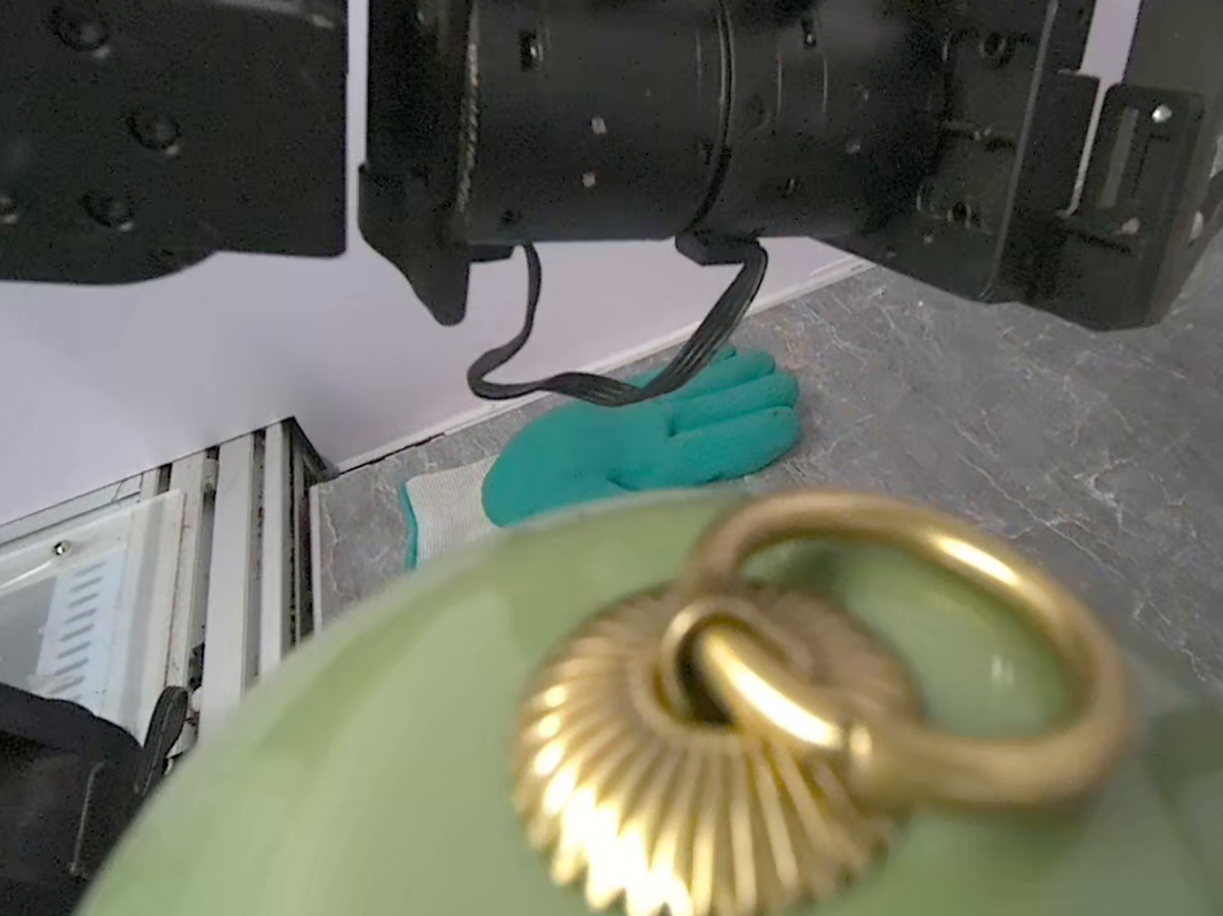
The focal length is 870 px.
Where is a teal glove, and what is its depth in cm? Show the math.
Location: (716, 432)
Endpoints: (482, 500), (799, 390)
Size in the image = sqrt((799 - 482)**2 + (500 - 390)**2) = 336 px
Actual size ~ 18.1 cm
Depth = focal length * actual size / size in the image = 870 * 18.1 / 336 = 46.9 cm
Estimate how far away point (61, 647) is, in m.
0.463
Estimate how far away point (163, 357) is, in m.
0.516
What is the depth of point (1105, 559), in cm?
40.2
